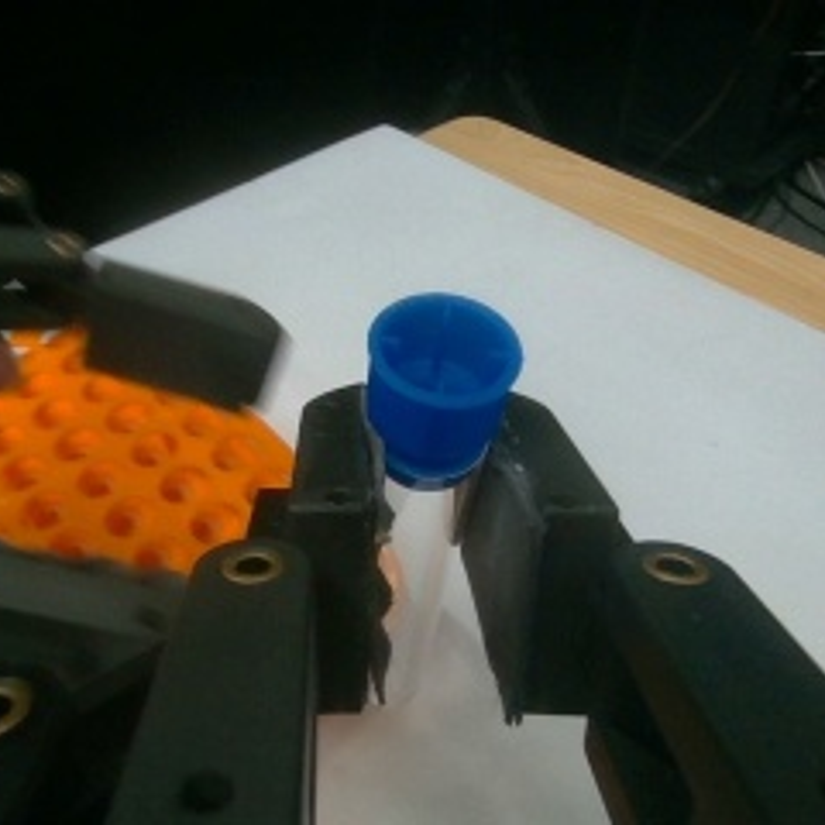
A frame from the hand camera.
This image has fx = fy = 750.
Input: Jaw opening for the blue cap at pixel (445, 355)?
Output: 1.3 cm
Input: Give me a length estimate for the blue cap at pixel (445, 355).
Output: 1.8 cm
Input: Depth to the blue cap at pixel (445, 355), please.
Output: 7.4 cm
